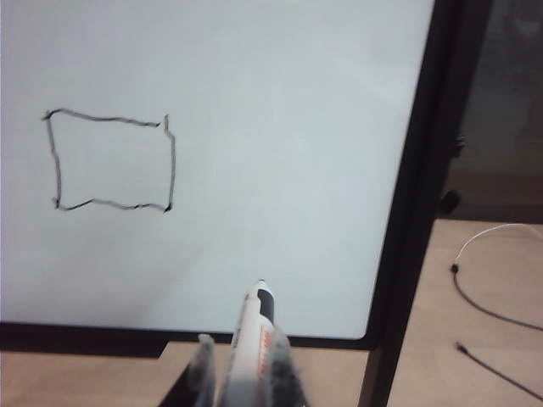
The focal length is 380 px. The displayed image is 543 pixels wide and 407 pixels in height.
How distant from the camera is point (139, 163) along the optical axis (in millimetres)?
336

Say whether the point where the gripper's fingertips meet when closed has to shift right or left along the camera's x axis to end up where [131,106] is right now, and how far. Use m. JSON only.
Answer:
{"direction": "left", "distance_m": 0.109}

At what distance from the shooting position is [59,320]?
0.42 metres

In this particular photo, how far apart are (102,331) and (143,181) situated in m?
0.19

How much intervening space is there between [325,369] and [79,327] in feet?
3.01

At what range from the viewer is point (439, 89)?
0.958ft

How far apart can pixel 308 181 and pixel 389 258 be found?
110 mm

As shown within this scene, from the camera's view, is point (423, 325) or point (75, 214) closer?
point (75, 214)

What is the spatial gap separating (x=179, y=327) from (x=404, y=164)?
0.28 m

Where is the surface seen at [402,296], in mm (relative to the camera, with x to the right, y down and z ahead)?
(122, 91, 375)

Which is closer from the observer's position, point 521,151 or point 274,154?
point 274,154

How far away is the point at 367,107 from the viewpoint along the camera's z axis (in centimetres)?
30.9

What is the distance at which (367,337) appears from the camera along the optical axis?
0.41 metres

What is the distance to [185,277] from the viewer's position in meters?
0.39

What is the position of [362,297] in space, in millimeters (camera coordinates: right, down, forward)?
(87, 96, 391)

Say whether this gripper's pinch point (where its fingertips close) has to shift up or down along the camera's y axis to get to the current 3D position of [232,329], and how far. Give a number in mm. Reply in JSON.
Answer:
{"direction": "down", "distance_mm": 99}

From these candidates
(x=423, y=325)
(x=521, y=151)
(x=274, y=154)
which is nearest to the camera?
(x=274, y=154)

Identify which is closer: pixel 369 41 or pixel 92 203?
pixel 369 41

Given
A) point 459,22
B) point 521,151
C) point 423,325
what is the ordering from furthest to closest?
point 521,151 > point 423,325 > point 459,22

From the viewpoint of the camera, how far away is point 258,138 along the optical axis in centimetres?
32.3

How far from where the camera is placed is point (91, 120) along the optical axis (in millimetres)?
321

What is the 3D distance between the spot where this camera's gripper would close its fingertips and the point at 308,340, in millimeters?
344

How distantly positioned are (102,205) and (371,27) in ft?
0.90

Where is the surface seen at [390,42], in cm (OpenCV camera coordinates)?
(8.5, -11.8, 28.7)

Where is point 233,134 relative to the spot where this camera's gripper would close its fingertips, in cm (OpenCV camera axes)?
(-2.7, -9.4, 22.6)

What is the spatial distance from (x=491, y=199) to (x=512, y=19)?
2.830 ft

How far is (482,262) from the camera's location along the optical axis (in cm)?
173.8
